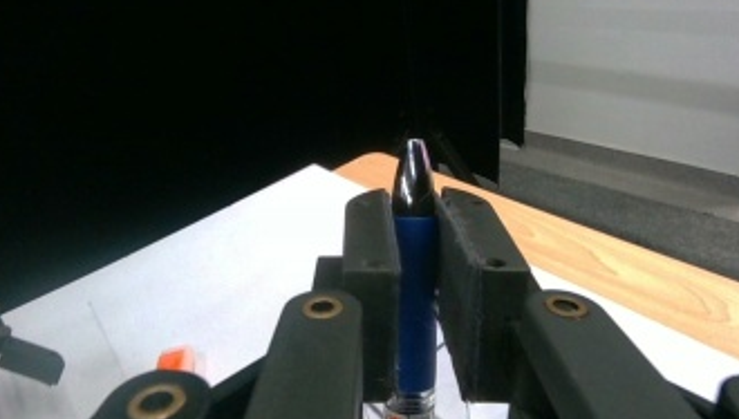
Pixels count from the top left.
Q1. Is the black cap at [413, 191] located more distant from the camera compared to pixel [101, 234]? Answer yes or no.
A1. No.

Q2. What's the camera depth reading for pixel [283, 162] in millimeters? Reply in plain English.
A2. 1313 mm from the camera.

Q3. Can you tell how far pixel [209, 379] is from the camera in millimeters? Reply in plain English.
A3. It's roughly 359 mm from the lens.

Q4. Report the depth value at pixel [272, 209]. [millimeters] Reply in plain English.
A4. Maybe 556 mm.

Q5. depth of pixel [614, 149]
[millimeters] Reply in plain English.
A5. About 1700 mm.

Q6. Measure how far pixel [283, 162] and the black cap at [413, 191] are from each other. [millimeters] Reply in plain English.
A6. Somewhere around 1240 mm.

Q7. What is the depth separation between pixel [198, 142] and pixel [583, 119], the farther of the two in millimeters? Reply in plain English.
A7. It's 615 mm deeper.

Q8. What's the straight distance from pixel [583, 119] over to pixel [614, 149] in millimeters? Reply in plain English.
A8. Best guess: 150 mm.

